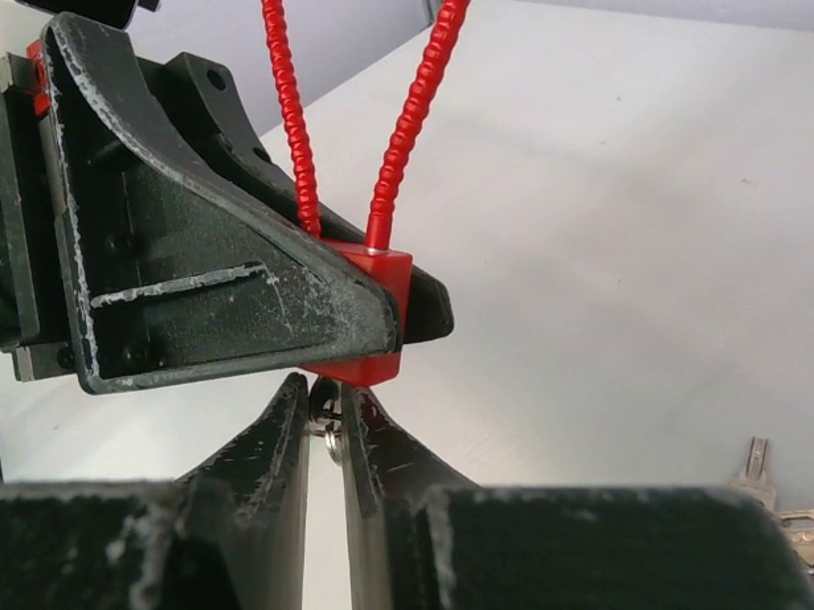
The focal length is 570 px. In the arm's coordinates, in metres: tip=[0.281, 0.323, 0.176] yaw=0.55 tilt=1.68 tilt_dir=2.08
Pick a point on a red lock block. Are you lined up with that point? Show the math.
Red lock block: at (389, 263)
Where the gripper would land if lowered vertically: (323, 387)
Error right in the picture ≈ 0.027 m
Error up in the picture ≈ 0.004 m
Picture right, in the arm's axes = (cos(yaw), sin(yaw)) = (cos(0.55), sin(0.55)) = (0.853, 0.523)
Picture up, in the arm's axes = (-sin(yaw), cos(yaw)) = (-0.523, 0.853)
Move = error right · picture right + error up · picture up = 0.027 · (0.853, 0.523) + 0.004 · (-0.523, 0.853) = (0.021, 0.018) m
New position = tip + move = (0.281, 0.323) + (0.021, 0.018) = (0.302, 0.341) m
Length of the move = √(0.021² + 0.018²) = 0.028 m
Lined up (within 0.02 m)? 0.028 ≥ 0.02, so no
